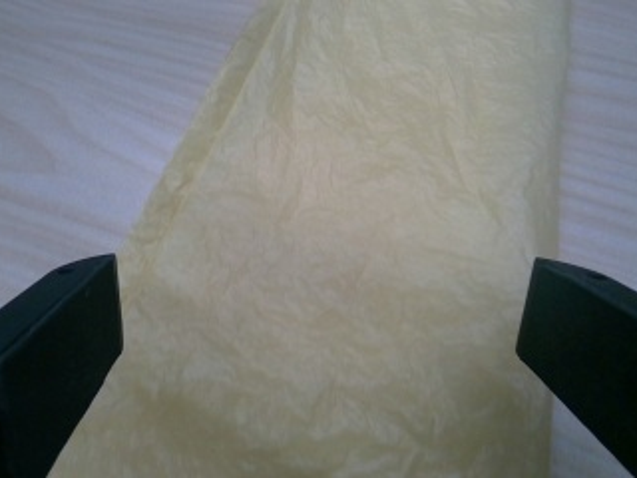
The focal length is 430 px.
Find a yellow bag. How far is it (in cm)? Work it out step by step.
Position in the image: (353, 247)
Edge pixels: (128, 238), (558, 238)
Size in the image = 558 − 128 = 430 px
Actual size ≈ 13.2 cm
Depth = focal length × actual size ÷ size in the image = 430 × 13.2 ÷ 430 = 13.2 cm
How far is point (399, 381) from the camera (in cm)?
11.4
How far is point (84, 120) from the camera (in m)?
0.158
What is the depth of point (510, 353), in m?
0.116
